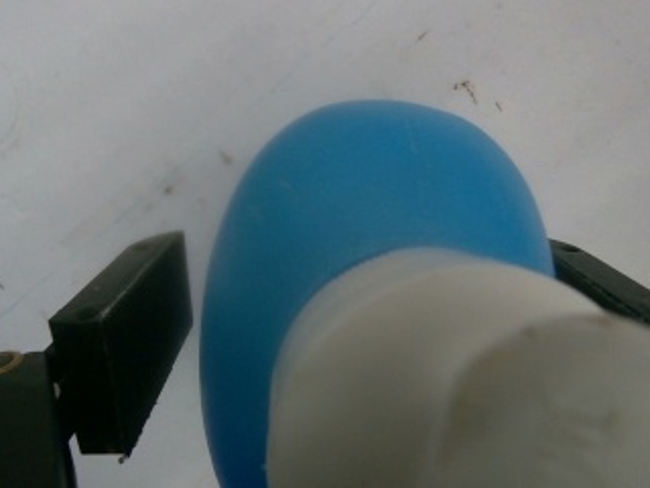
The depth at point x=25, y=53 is 19.3 centimeters.
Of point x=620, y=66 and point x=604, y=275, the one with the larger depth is point x=620, y=66.
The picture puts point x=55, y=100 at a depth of 19.7 centimeters.
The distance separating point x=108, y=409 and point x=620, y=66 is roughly 27.0 centimeters.
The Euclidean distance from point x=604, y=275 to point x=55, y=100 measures 22.2 centimeters.
